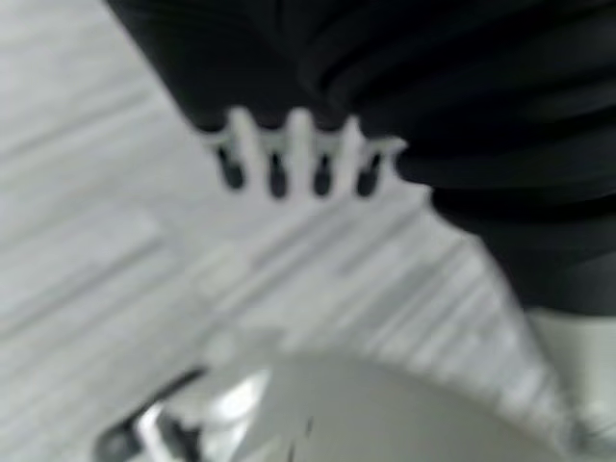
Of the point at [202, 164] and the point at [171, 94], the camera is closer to the point at [171, 94].
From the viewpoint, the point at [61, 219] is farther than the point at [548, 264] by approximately 470mm.
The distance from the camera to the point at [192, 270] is 602mm.
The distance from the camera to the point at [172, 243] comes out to 613mm.
